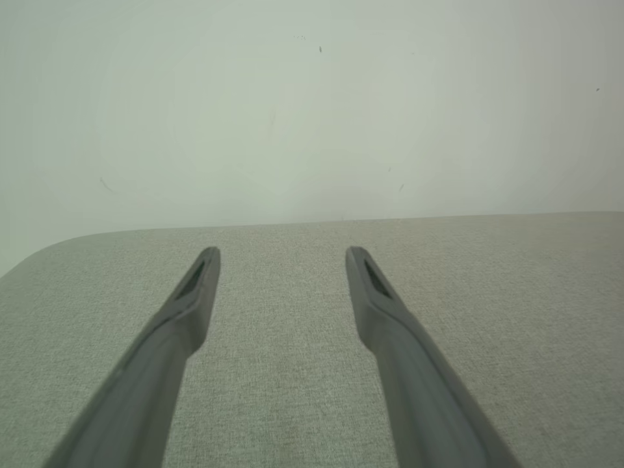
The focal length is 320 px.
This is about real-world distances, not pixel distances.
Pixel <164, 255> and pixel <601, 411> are 40.3cm apart.
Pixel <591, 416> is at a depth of 21.4cm.
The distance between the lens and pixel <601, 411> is 21.8cm.
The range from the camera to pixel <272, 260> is 35.6cm.
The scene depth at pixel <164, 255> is 36.2cm.
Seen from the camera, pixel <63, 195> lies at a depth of 52.4cm.
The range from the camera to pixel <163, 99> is 49.0cm.
